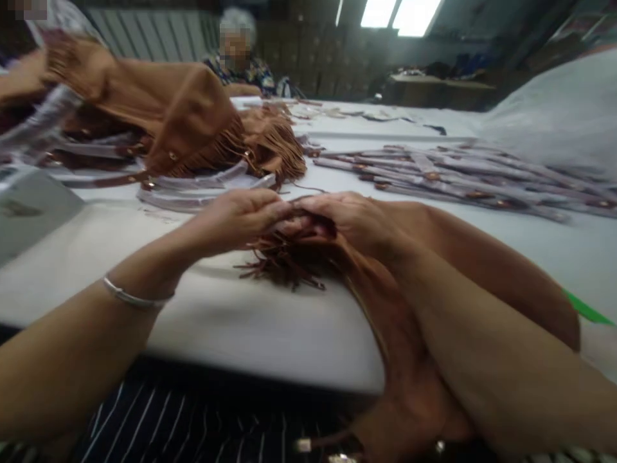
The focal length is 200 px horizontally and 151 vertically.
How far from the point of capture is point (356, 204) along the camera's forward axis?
19.1 cm

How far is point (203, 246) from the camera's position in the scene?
0.515 feet

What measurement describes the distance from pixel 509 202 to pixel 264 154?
0.557m

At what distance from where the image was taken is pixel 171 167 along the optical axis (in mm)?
375

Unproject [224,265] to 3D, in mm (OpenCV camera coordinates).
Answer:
(-121, 65, 280)

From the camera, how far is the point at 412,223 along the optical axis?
1.013ft

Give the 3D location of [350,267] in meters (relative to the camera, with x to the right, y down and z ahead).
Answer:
(0.053, 0.063, 0.277)

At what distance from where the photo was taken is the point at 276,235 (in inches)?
10.84

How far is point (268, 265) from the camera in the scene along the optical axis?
0.923ft

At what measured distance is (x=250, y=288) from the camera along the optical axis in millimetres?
254

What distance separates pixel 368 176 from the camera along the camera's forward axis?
0.529 metres

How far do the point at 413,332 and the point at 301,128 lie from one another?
957mm

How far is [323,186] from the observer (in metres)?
0.492

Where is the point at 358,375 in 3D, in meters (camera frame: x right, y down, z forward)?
(0.049, 0.193, 0.213)

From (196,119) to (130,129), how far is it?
7.42 inches

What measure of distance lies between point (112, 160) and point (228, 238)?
58.8cm
